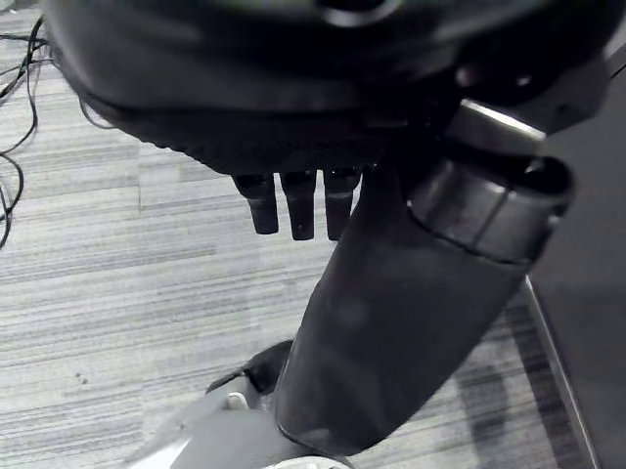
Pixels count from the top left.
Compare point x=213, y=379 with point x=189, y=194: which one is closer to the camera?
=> Point x=213, y=379, it seems.
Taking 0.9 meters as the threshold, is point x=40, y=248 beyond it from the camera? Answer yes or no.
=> No
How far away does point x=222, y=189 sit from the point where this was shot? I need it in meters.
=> The camera is 0.612 meters from point x=222, y=189.
